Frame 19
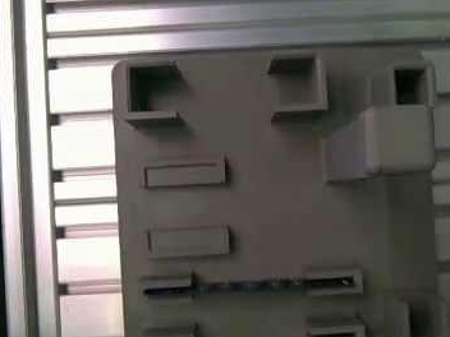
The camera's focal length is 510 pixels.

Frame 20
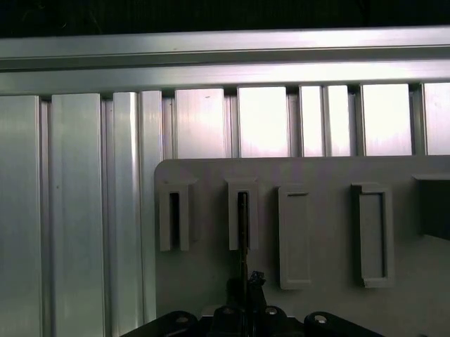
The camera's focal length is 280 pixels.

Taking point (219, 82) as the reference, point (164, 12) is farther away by 80.8 centimetres.
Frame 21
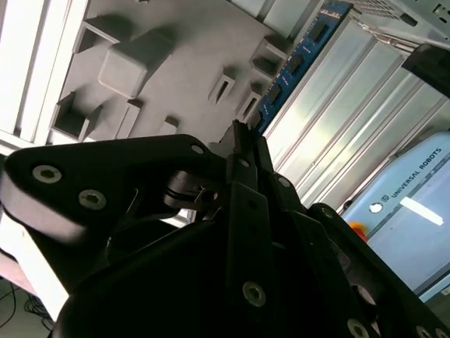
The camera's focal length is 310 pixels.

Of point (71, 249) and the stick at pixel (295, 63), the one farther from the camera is the stick at pixel (295, 63).
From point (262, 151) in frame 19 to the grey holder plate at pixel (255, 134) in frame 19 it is 1.2 centimetres.
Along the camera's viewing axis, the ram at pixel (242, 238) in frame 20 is 15.3 centimetres out.
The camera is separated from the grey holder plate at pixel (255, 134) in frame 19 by 35.1 centimetres.
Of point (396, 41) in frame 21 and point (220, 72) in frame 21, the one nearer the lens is point (396, 41) in frame 21.
